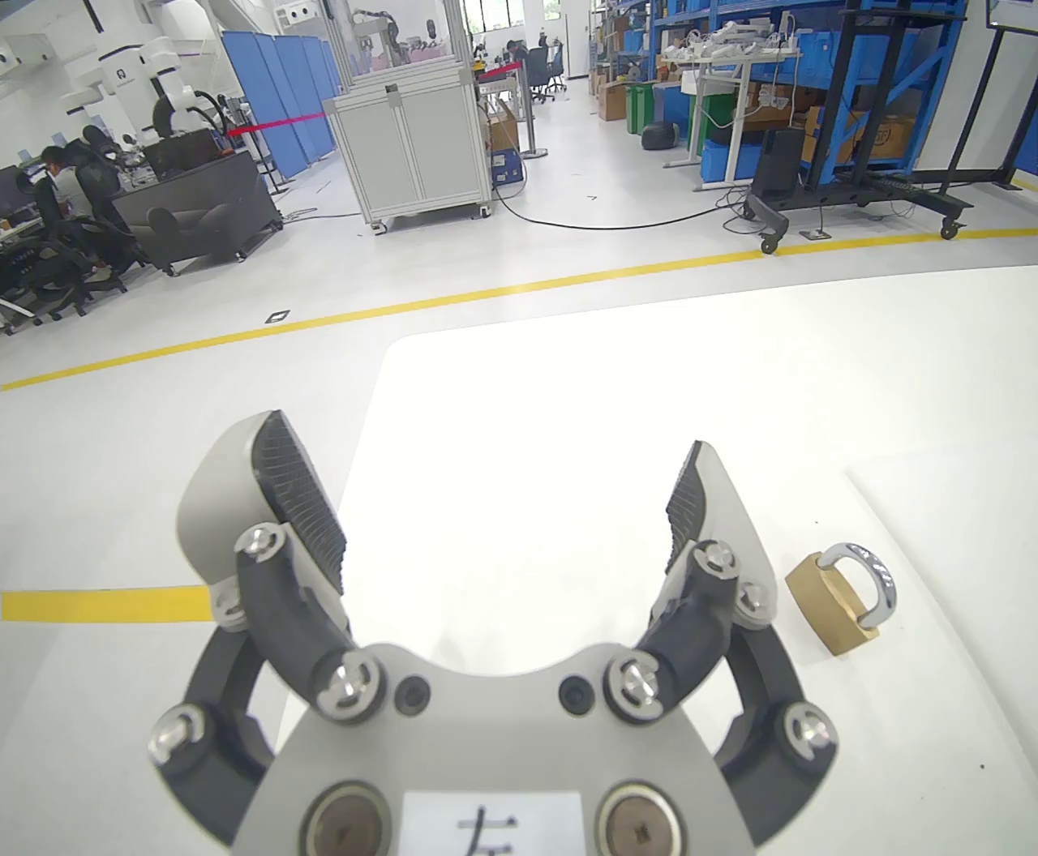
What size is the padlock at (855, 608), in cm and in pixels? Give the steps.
True span ≈ 4.4 cm
Edges: (823, 554), (873, 638)
Apparent span = √((873 − 823)² + (638 − 554)²) = 98 px
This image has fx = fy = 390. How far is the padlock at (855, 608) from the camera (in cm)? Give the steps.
Distance from the camera = focal length × true span ÷ apparent span = 390 × 4.4 ÷ 98 = 17.5 cm
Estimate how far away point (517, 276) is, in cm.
210.9
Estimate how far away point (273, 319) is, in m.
2.224
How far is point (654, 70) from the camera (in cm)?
393.8
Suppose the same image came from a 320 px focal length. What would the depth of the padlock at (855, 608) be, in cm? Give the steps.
Distance from the camera = focal length × true span ÷ apparent span = 320 × 4.4 ÷ 98 = 14.4 cm
